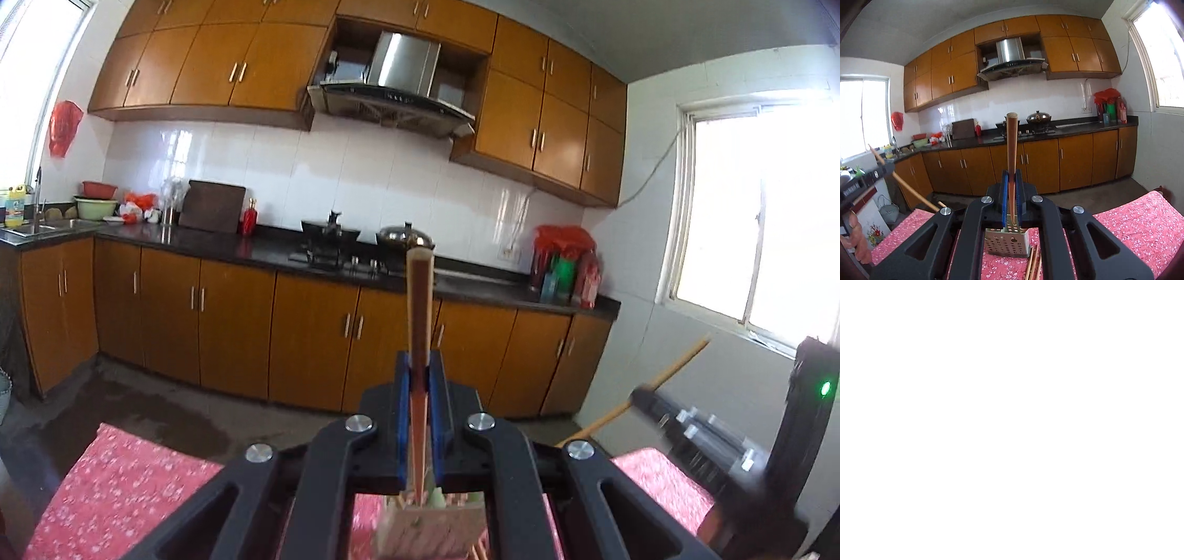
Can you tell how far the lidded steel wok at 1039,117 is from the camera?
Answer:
around 1.48 m
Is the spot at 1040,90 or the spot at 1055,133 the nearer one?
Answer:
the spot at 1055,133
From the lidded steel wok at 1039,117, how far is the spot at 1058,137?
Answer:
around 0.33 m
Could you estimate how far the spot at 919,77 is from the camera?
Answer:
around 1.65 m
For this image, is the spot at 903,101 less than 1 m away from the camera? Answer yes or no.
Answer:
no
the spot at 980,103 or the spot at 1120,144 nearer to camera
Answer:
the spot at 1120,144
